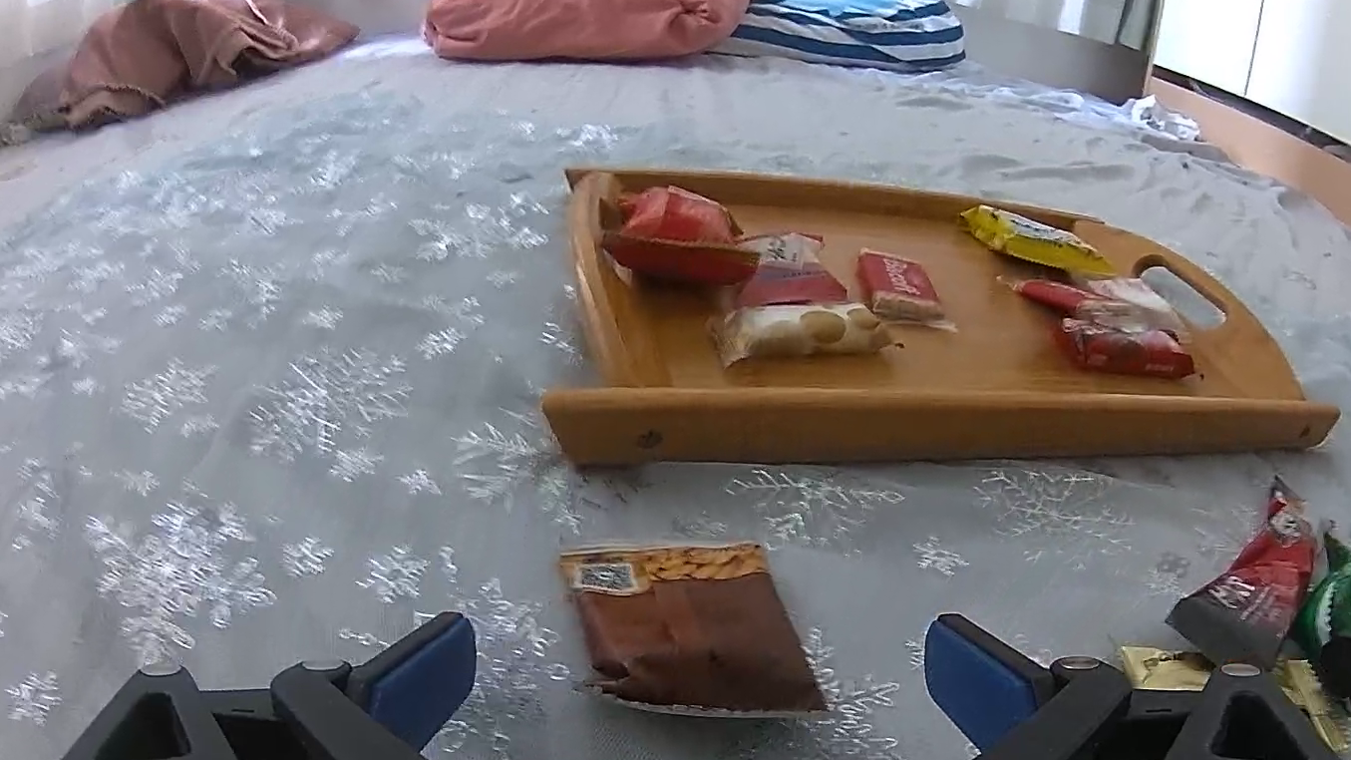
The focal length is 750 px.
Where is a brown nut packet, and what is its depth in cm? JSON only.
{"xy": [690, 631], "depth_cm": 16.2}
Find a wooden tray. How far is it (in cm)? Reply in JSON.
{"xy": [907, 419], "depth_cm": 23.8}
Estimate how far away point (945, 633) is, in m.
0.127
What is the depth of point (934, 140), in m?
0.738
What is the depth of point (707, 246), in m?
0.296
